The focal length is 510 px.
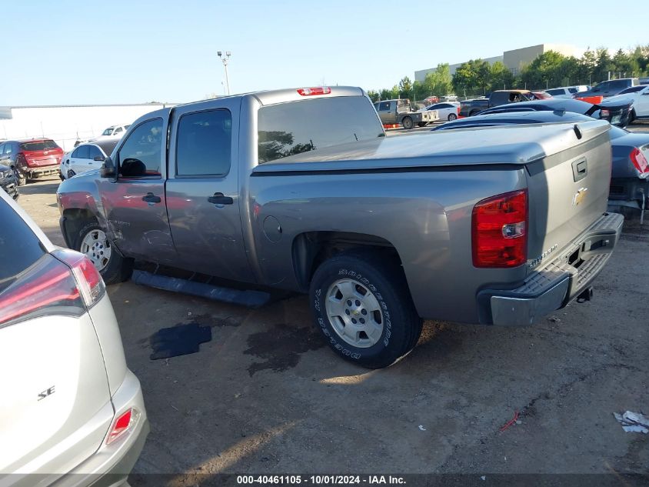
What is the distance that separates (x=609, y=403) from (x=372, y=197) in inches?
76.0

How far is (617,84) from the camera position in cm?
3060

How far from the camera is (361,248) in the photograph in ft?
12.3

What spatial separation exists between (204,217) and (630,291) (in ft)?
13.0

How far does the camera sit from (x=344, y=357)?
3865mm

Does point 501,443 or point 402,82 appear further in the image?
point 402,82

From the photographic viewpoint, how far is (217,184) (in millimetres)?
4317

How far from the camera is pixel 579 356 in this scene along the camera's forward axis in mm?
3723

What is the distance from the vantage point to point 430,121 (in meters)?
32.4

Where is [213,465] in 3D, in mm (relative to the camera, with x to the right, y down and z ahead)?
(-636, 1271, 2938)

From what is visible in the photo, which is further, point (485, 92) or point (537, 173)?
point (485, 92)

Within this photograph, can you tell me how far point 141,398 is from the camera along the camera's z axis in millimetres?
2491

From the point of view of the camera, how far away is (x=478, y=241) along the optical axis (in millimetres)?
2949

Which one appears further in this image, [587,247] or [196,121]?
[196,121]

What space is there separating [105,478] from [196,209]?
2695 millimetres

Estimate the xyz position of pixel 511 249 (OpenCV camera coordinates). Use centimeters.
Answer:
(107, 4, 293)

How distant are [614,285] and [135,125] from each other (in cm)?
501

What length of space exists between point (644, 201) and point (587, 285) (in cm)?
355

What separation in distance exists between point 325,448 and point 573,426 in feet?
4.72

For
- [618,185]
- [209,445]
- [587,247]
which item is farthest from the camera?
[618,185]

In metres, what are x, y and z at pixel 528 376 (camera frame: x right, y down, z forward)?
(1.41, 0.92, 3.54)

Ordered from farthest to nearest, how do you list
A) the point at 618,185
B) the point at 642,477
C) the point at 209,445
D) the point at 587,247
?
1. the point at 618,185
2. the point at 587,247
3. the point at 209,445
4. the point at 642,477

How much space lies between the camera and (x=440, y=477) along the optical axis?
2673 millimetres
